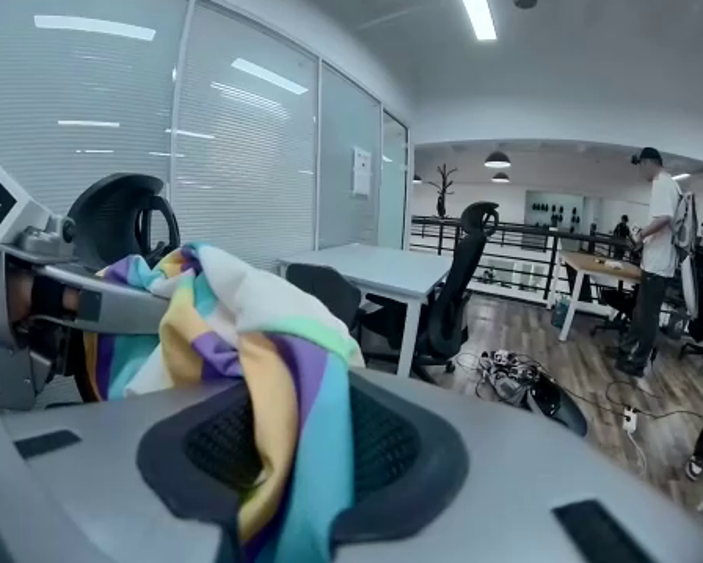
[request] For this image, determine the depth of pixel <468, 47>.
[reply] Approximately 215.7 centimetres
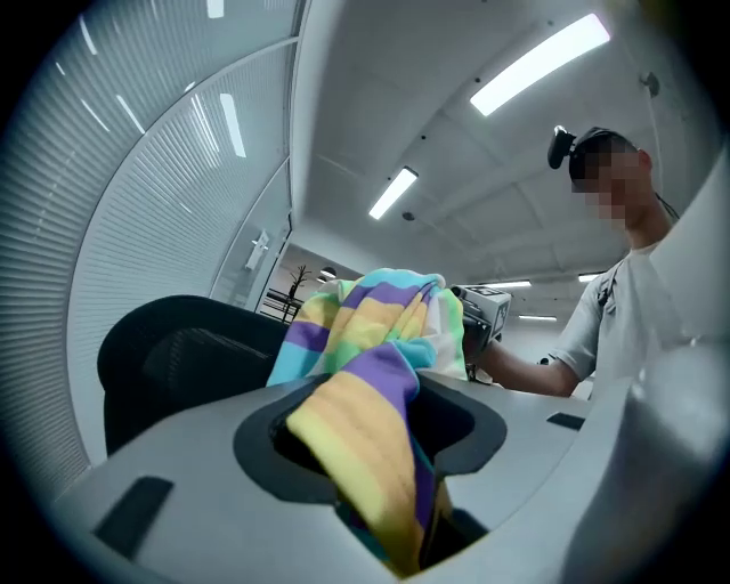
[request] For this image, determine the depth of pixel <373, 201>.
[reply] Approximately 332.6 centimetres
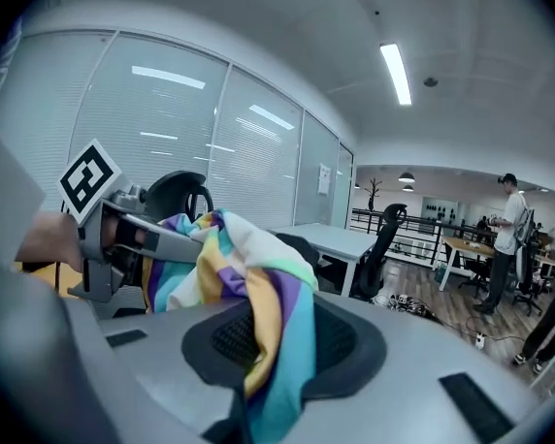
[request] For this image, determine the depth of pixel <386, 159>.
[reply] Approximately 258.8 centimetres
